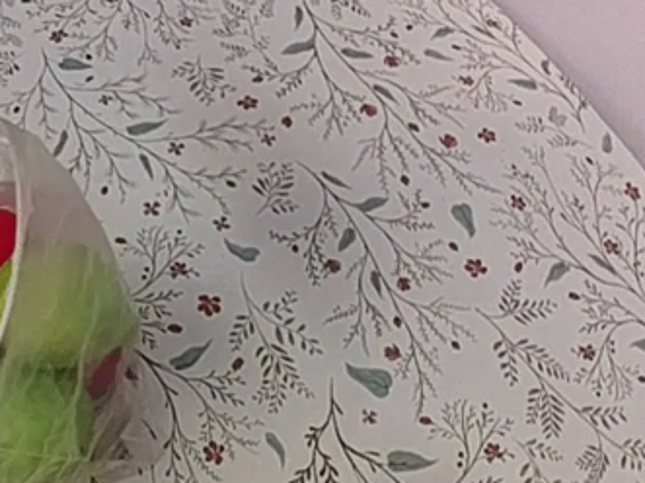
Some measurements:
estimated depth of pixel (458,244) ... 0.51 metres
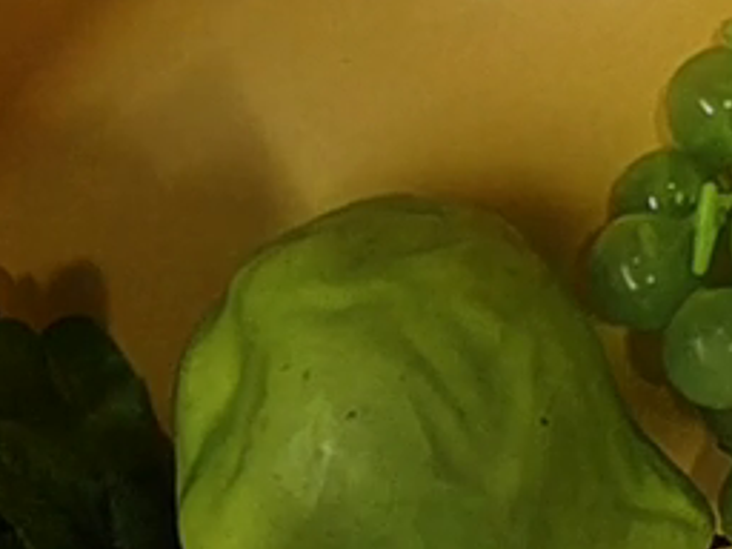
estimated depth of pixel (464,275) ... 0.12 metres
